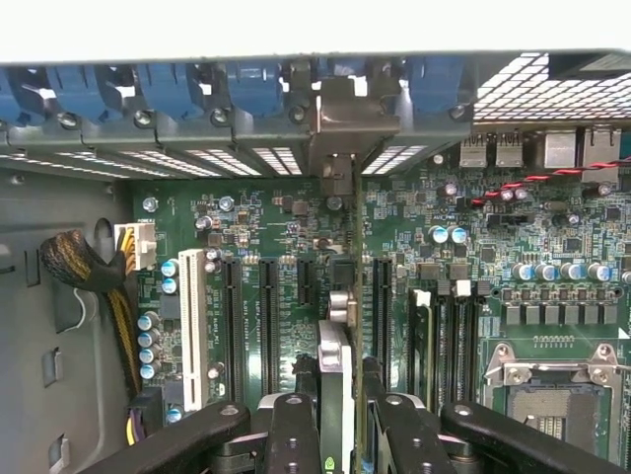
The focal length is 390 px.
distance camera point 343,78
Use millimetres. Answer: Maybe 97 millimetres.
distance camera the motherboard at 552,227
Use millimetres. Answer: Maybe 210 millimetres.
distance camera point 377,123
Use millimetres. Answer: Maybe 100 millimetres.
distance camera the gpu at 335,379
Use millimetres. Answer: Maybe 132 millimetres.
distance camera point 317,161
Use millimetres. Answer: Maybe 138 millimetres.
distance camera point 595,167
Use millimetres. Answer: Maybe 151 millimetres.
